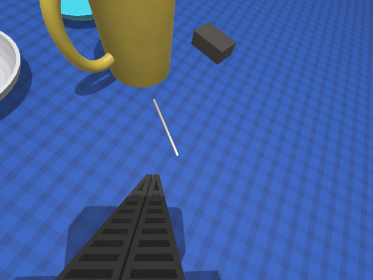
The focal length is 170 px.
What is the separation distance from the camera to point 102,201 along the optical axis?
0.14 metres

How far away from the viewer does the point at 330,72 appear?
9.70 inches

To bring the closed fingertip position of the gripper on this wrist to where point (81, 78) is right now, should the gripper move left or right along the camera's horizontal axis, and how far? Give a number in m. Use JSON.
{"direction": "left", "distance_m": 0.089}

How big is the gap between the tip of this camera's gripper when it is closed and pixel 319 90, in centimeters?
24.6

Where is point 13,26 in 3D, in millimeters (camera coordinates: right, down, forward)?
(-194, -127, 194)

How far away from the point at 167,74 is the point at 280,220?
183 mm

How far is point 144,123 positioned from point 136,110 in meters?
0.02

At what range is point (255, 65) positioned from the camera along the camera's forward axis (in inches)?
8.96

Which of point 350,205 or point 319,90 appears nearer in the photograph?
point 350,205

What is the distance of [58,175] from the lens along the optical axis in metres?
0.14

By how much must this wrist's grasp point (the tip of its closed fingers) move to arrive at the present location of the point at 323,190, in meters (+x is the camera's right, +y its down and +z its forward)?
(0.154, 0.024, 0.062)

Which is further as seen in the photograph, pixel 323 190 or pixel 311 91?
pixel 311 91

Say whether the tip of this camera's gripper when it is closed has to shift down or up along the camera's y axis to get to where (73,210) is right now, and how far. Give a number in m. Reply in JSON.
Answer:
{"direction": "down", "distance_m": 0.028}

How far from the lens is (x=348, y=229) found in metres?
0.16

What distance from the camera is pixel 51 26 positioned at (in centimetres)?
10.6

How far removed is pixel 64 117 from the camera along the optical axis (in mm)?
160

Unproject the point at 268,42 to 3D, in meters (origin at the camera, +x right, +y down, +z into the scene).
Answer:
(0.118, -0.141, 0.252)

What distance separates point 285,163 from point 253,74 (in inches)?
4.59

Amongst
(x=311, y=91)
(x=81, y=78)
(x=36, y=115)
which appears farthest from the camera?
(x=311, y=91)

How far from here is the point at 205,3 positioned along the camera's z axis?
268mm

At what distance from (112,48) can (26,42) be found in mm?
120

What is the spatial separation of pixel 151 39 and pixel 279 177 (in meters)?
0.17

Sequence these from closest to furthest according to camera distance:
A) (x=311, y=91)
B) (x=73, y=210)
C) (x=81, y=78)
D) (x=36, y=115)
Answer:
(x=73, y=210) → (x=36, y=115) → (x=81, y=78) → (x=311, y=91)

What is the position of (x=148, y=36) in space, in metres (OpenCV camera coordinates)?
(-0.030, -0.082, 0.137)

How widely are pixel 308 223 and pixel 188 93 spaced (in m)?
0.17

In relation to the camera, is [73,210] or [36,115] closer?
[73,210]

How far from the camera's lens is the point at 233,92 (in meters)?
0.20
